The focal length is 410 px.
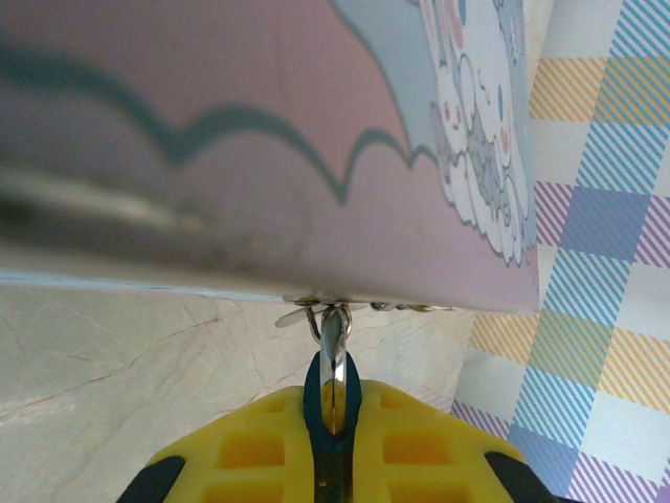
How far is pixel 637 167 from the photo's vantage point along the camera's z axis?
1.753 ft

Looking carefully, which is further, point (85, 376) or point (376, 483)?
point (85, 376)

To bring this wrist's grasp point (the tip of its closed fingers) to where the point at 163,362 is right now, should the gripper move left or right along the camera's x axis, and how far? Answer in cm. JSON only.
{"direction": "left", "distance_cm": 6.1}

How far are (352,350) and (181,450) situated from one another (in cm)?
21.6

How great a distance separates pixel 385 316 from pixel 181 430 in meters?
0.180

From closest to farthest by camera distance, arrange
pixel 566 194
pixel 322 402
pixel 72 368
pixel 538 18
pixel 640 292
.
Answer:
pixel 322 402 < pixel 72 368 < pixel 538 18 < pixel 640 292 < pixel 566 194

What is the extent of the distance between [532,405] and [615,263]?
0.228 meters

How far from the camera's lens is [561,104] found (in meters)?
0.583

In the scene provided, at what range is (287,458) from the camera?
62 mm

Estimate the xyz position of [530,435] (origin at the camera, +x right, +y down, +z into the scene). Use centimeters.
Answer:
(29.0, 26.3, 58.8)

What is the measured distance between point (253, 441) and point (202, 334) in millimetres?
98

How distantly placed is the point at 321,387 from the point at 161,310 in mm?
88

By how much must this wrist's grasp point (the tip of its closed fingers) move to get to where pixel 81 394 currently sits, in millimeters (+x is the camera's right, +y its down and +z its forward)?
(-77, 9, 33)

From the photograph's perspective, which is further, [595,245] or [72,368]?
[595,245]

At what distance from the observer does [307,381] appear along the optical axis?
0.082m

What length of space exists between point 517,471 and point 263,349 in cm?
15.0

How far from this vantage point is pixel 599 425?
54.5 centimetres

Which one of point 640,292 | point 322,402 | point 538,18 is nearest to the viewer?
point 322,402

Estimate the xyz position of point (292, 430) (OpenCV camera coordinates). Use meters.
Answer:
(-0.006, 0.030, 0.070)

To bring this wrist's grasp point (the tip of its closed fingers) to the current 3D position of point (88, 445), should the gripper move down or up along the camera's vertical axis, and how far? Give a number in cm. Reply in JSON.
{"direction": "down", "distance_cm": 2.7}

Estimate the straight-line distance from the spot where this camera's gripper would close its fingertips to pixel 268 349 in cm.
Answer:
11.1

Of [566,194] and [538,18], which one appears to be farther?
[566,194]

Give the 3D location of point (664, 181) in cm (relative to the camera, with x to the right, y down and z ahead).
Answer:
(42.8, -9.1, 51.9)

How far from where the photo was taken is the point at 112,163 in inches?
1.67

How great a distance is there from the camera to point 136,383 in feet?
0.464

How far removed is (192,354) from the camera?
160 millimetres

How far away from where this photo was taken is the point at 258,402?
8.0 centimetres
